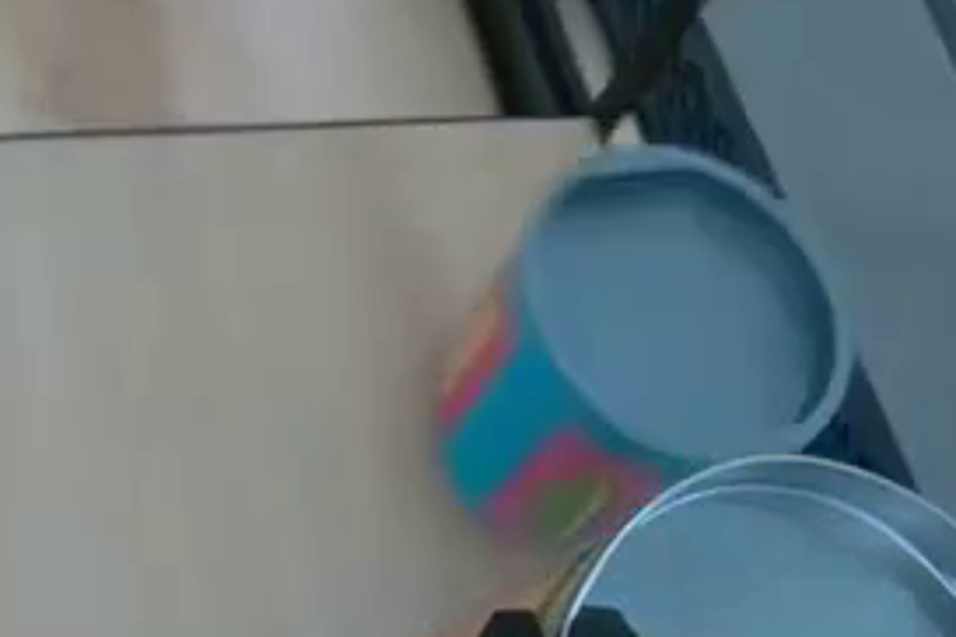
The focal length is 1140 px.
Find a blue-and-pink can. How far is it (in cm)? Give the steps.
Location: (653, 344)
Opposite edges: (444, 400), (813, 257)
Span in pixels = √((813 - 444)² + (400 - 257)²) = 396 px
Actual span ≈ 7.0 cm
Distance from the camera = focal length · actual span / span in pixels = 1140 · 7.0 / 396 = 20.2 cm
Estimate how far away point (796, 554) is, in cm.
12.9
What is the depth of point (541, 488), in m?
0.202
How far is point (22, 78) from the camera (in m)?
0.273
